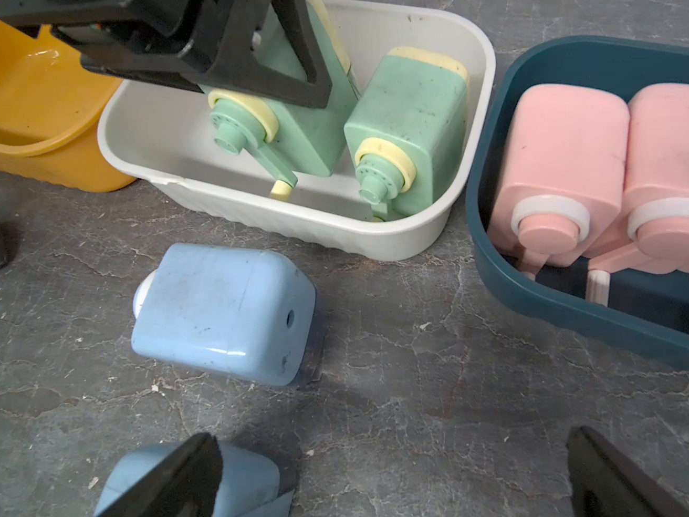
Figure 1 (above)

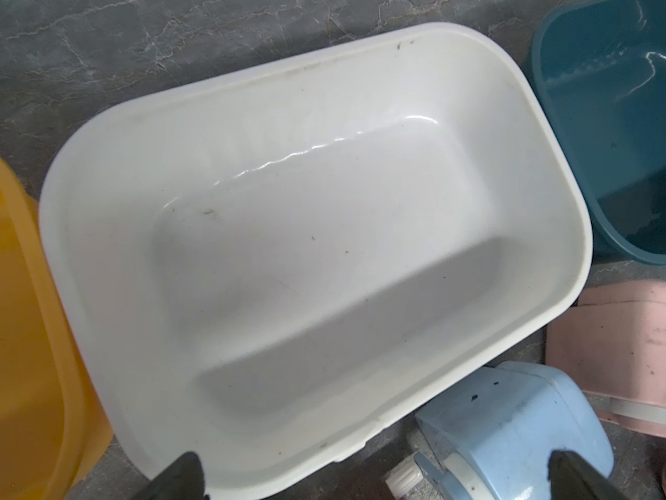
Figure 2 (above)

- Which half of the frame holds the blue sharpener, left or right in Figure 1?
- left
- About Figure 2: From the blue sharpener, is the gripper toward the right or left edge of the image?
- left
